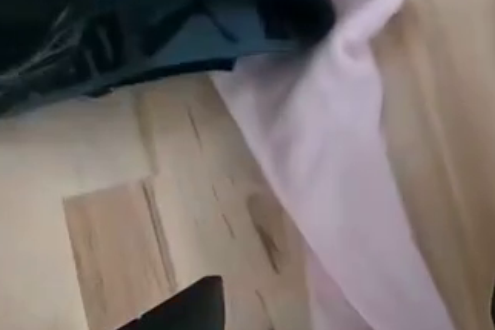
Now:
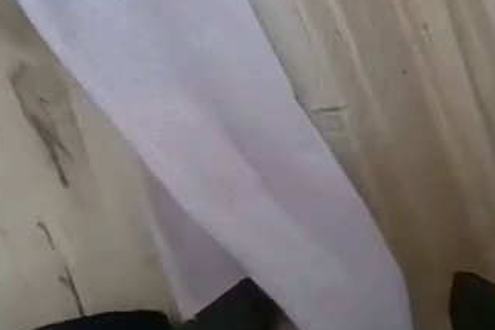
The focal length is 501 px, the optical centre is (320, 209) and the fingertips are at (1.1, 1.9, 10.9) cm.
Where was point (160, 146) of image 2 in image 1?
[329, 254]
